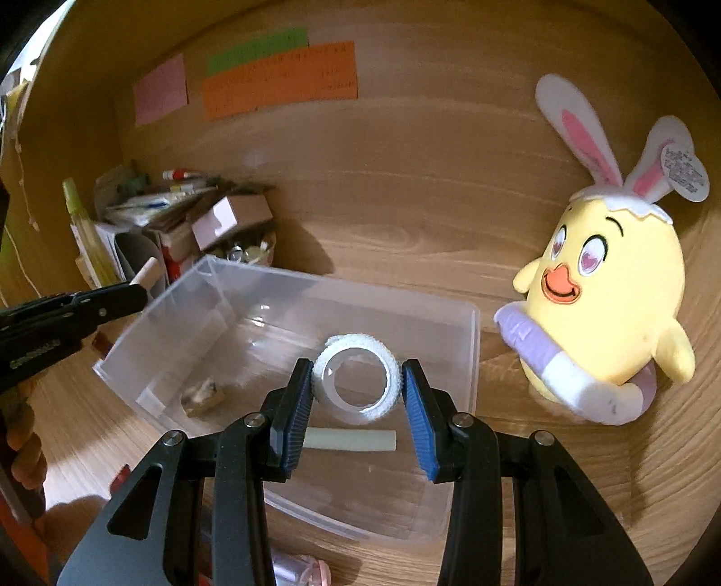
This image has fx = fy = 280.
If one sentence says the yellow chick plush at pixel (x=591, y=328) is not left of centre and another says the yellow chick plush is not right of centre, which sentence is wrong, the second or the first? -> the second
Someone meant to say 'the right one' of the yellow chick plush and the white tape roll, as the camera sees them, but said 'the left one' by mistake. Which did they intend, the yellow chick plush or the white tape roll? -> the yellow chick plush
